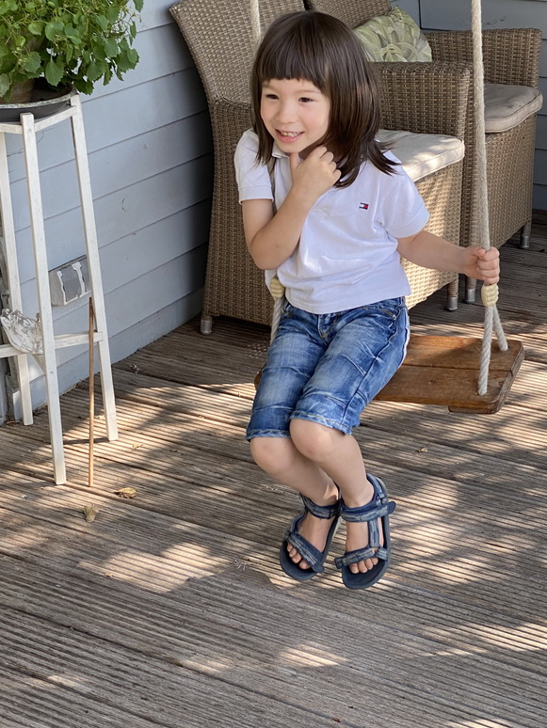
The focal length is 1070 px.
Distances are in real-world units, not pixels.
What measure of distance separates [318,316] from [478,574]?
63 centimetres

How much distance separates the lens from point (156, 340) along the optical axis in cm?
334

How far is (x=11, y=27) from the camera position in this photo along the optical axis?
7.15 ft

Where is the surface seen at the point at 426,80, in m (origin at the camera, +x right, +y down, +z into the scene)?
(0.46, -0.85, 3.22)

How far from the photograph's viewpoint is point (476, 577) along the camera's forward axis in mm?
2210

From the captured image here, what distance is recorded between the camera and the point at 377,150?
6.99ft

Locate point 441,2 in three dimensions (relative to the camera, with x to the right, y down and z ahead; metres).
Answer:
(0.68, -1.46, 4.33)

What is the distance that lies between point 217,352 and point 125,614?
1.26 metres

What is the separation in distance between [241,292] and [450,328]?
0.67 meters

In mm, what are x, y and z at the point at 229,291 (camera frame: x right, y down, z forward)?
(-135, -223, 3281)

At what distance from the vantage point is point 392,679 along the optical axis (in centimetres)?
193

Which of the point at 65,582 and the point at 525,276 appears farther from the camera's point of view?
the point at 525,276

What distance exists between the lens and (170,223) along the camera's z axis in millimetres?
3283

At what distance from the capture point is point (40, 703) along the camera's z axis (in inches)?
75.1

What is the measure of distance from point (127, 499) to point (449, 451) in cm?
81

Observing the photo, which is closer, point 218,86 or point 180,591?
point 180,591

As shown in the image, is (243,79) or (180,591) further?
(243,79)

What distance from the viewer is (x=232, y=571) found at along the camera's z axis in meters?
2.25

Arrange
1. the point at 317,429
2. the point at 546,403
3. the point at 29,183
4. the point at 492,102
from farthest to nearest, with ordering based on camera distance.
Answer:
1. the point at 492,102
2. the point at 546,403
3. the point at 29,183
4. the point at 317,429

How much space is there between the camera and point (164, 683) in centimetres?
194

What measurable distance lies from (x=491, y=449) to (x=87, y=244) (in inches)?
44.3

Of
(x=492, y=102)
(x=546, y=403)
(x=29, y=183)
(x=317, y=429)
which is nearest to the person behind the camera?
(x=317, y=429)

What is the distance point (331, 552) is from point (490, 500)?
42 cm
